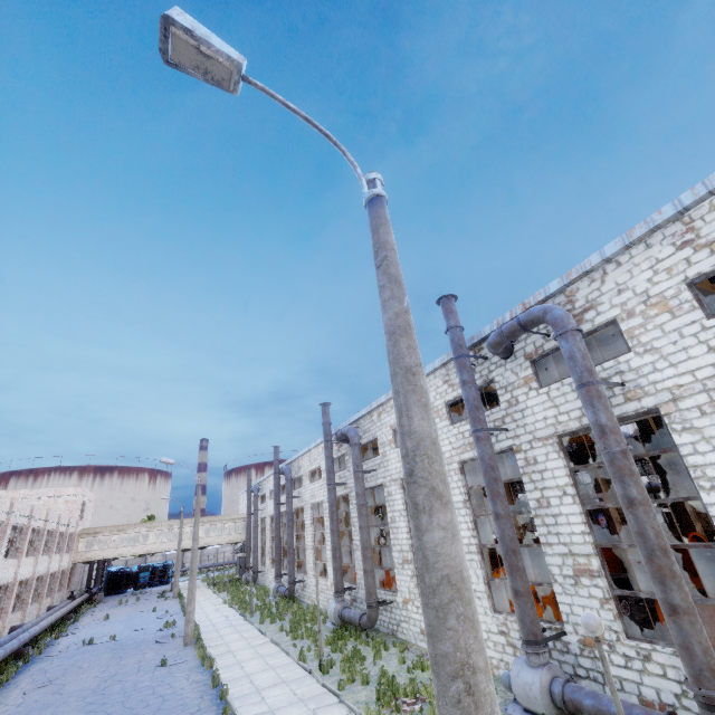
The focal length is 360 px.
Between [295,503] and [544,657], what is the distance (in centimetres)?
2543

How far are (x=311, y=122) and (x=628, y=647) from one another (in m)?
13.1

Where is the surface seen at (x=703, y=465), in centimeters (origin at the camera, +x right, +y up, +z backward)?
(762, -237, -788)

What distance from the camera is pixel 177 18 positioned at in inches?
145

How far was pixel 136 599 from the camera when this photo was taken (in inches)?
1507

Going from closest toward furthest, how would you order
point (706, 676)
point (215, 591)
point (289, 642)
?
1. point (706, 676)
2. point (289, 642)
3. point (215, 591)

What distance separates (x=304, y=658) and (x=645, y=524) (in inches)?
570

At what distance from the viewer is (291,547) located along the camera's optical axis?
28.9 metres

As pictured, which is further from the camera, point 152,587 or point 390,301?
point 152,587

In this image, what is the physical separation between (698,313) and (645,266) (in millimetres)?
1749

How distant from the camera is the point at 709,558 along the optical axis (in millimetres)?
16781

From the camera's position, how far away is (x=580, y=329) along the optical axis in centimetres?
961

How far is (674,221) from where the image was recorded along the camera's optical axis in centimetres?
878

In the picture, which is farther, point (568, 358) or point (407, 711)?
point (407, 711)

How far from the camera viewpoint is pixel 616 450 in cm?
835

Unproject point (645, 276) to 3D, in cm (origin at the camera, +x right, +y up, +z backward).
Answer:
(742, 209, -923)

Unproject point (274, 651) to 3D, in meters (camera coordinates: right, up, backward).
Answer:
(-3.98, -14.09, -17.11)

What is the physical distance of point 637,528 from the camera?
7.79m

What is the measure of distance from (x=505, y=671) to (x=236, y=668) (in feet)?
38.2

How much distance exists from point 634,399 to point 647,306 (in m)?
2.39

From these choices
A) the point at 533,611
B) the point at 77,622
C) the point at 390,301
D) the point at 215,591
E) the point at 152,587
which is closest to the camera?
the point at 390,301

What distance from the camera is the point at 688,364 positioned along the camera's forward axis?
27.1 ft

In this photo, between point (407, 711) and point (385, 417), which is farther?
point (385, 417)
